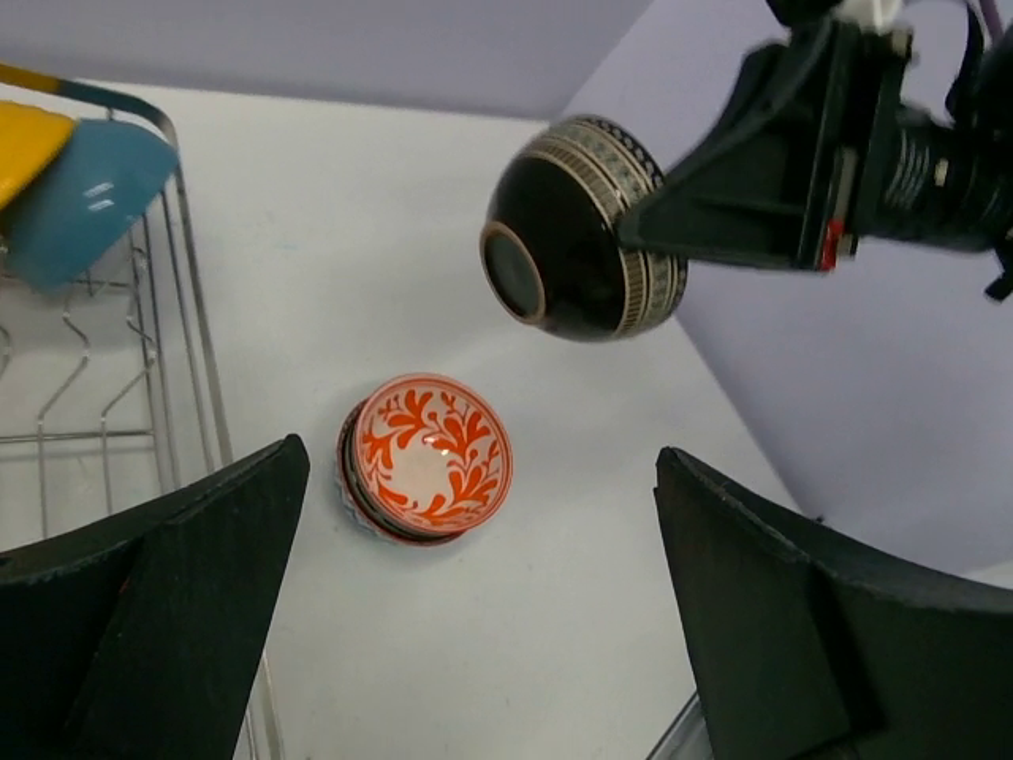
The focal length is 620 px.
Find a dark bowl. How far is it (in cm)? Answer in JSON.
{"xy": [557, 268], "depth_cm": 26.9}
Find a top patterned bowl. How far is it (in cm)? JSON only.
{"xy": [434, 458], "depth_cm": 47.0}
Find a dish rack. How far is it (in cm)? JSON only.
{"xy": [111, 395], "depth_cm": 39.9}
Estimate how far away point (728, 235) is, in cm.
26.6
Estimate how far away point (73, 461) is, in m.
0.37
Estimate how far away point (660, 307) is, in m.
0.29
